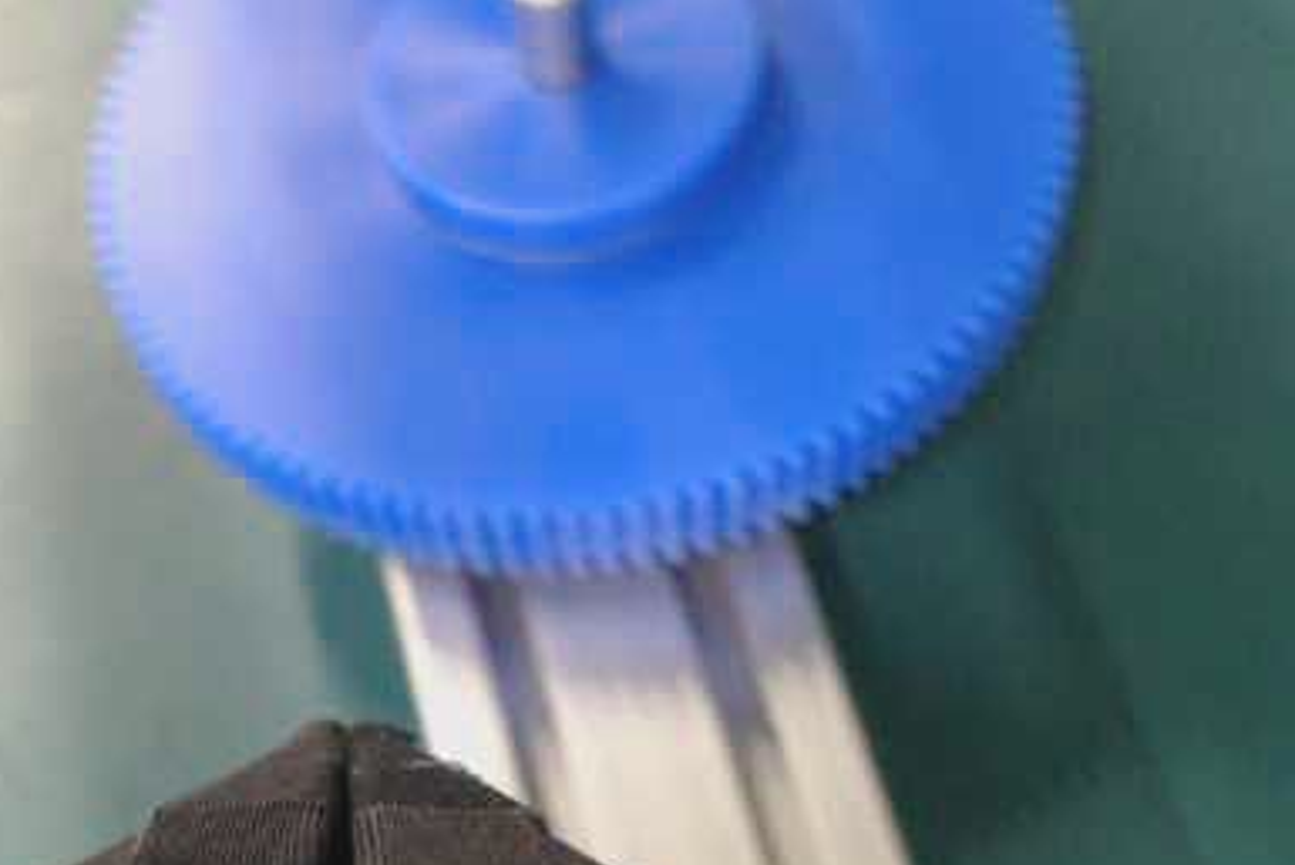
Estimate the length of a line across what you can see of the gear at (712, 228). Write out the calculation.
True size ≈ 13.9 cm
Endpoints: (95, 228), (1061, 228)
Size in pixels = 1061 - 95 = 966 px
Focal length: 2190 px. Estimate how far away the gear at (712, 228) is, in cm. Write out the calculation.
Depth = focal length · true size / size in pixels = 2190 · 13.9 / 966 = 31.5 cm
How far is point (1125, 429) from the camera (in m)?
0.339
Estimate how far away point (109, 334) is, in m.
0.383
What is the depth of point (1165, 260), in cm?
35.2
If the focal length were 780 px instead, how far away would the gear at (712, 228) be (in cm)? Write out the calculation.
Depth = focal length · true size / size in pixels = 780 · 13.9 / 966 = 11.2 cm
